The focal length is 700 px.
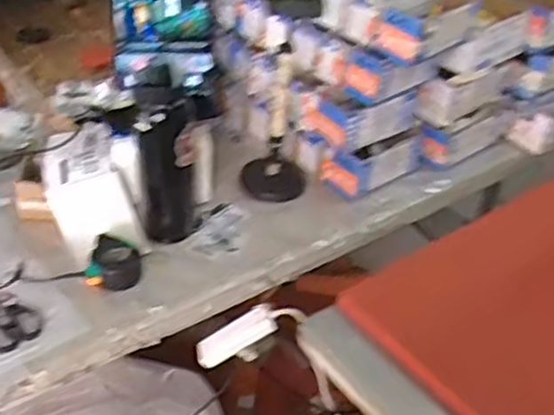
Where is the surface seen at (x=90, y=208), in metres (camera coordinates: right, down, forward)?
(-0.272, 0.002, 1.013)

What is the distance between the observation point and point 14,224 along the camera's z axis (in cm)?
100.9

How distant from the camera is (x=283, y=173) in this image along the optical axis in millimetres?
1157

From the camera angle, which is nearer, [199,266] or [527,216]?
[199,266]

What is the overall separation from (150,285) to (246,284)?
0.420 feet

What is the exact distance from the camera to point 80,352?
2.770 feet

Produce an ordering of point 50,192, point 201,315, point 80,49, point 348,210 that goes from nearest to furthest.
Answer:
point 201,315
point 50,192
point 348,210
point 80,49

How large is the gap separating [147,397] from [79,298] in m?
0.433

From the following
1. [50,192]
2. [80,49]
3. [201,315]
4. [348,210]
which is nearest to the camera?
[201,315]

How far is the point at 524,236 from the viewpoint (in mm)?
1062

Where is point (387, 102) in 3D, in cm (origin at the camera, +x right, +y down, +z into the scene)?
(17.0, -16.1, 107.7)

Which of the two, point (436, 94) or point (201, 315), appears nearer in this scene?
point (201, 315)

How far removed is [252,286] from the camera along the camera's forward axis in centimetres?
95.1

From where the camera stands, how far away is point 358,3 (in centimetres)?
98.7

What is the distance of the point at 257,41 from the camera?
117.4 centimetres

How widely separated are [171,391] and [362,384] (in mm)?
656

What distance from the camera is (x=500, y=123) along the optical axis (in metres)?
1.252

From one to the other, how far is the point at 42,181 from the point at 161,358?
45.0 centimetres

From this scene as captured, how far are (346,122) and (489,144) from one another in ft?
1.194

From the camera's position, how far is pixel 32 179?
1.011 m

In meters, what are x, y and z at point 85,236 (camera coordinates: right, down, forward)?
(-0.277, 0.042, 1.002)

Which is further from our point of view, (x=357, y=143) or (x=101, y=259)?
(x=357, y=143)

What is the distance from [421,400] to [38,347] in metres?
0.453
